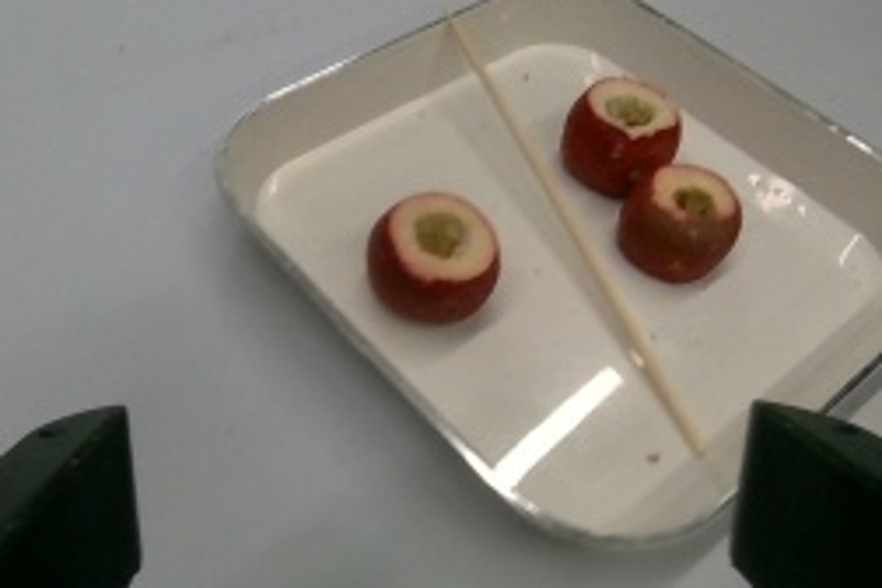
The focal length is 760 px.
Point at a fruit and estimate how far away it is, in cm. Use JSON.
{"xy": [432, 239], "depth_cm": 17.8}
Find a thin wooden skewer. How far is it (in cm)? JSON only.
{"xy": [649, 362], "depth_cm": 18.2}
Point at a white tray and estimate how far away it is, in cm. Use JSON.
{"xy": [838, 274], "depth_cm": 20.2}
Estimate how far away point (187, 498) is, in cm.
16.3
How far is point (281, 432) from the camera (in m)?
0.17
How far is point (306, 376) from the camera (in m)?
0.18
